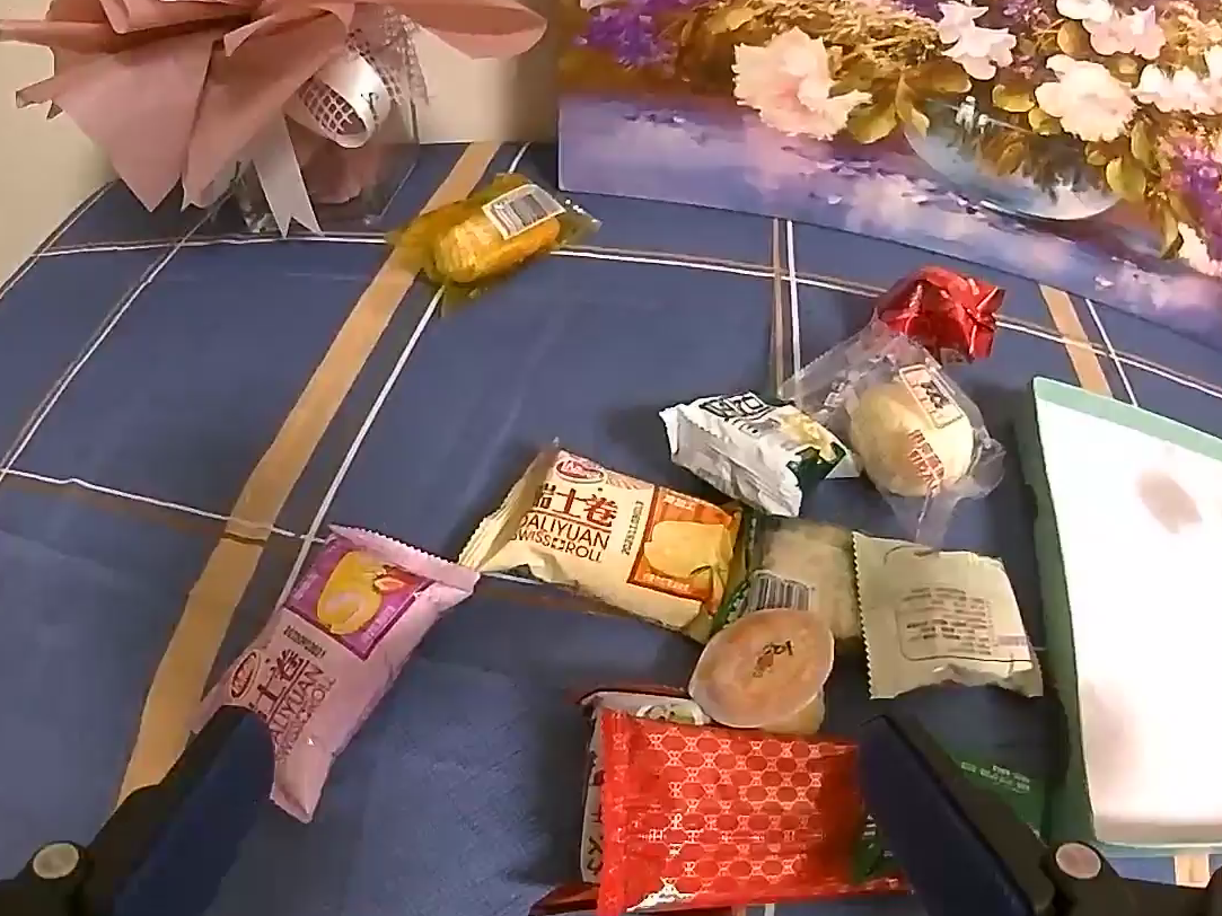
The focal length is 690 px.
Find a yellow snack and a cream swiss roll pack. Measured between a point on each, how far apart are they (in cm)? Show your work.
Yellow snack: pixel (492, 237), depth ≈ 35.3 cm
Cream swiss roll pack: pixel (622, 547), depth ≈ 24.2 cm
Difference across the image ≈ 17.2 cm
Depth difference = 35.3 - 24.2 = 11.1 cm
Distance = sqrt(difference across the image^2 + depth difference^2) = sqrt(17.2^2 + 11.1^2) = 20.5 cm
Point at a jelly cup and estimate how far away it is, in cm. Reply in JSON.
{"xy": [765, 668], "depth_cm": 21.0}
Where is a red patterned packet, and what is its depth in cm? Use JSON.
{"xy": [723, 807], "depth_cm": 18.6}
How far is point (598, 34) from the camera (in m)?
0.358
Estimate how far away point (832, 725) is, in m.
0.231
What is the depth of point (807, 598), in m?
0.235
